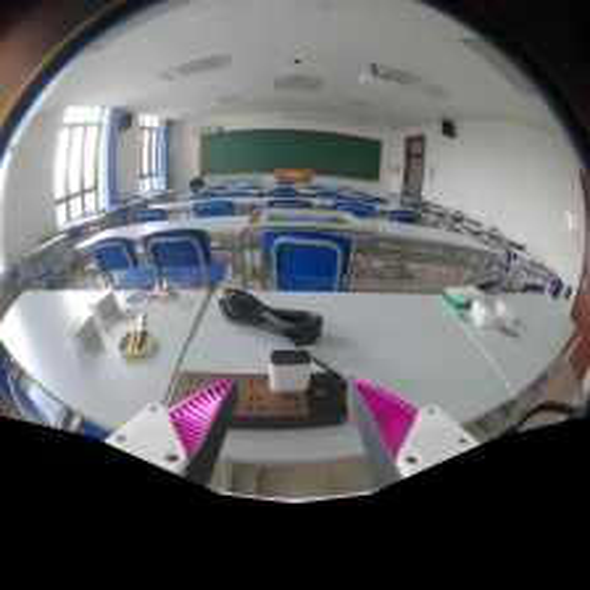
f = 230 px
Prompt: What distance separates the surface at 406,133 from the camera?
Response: I'd say 500.1 centimeters.

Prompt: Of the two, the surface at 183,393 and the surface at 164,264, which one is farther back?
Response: The surface at 164,264 is deeper.

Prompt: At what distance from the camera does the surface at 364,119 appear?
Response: Somewhere near 517.9 centimeters.

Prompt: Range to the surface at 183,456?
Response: About 6.0 centimeters from the camera.

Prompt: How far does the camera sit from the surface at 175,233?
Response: Its depth is about 95.1 centimeters.

